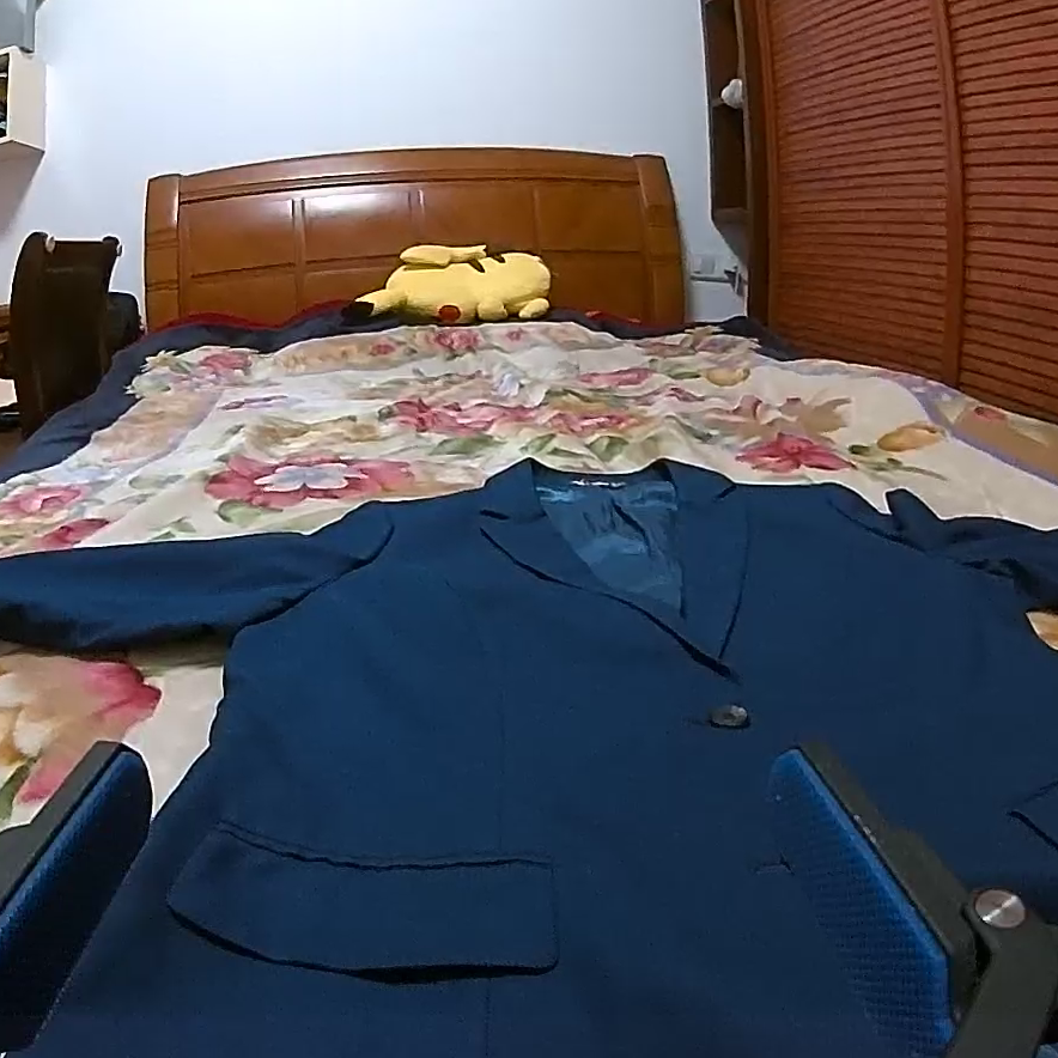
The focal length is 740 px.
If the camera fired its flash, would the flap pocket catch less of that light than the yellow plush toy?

no

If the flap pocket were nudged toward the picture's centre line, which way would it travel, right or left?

right

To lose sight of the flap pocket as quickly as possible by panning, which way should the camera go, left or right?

right

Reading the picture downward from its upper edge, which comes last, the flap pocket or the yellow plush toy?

the flap pocket

